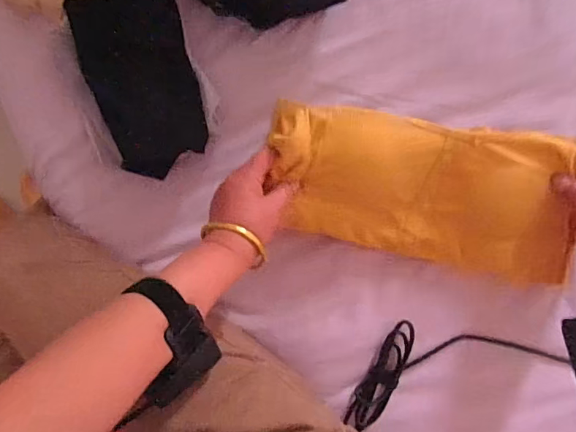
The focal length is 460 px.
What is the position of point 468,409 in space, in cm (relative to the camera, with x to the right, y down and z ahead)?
(20.6, 22.6, 55.4)

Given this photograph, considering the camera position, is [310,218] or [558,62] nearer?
[310,218]

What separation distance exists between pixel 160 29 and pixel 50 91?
136 millimetres

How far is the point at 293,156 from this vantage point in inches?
16.84

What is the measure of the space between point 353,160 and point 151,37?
0.235m

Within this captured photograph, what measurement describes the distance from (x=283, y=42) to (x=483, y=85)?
217 mm

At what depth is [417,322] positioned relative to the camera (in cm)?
52.3

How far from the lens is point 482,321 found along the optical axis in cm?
52.8

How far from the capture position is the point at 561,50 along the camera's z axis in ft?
1.701

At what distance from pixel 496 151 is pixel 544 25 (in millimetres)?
162

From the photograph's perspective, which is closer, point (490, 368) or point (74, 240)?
point (74, 240)

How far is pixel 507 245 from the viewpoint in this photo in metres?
0.504

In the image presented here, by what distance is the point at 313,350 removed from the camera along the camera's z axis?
0.516m

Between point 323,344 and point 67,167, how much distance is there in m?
0.346

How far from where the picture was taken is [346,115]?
0.432 m

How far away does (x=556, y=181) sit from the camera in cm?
46.8

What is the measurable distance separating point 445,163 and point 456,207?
0.170 feet

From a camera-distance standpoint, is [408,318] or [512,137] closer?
[512,137]

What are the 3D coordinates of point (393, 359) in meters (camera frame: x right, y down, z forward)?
(0.115, 0.160, 0.524)

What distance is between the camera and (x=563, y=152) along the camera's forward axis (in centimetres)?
45.6

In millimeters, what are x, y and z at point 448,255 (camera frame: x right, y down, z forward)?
(167, 43, 507)
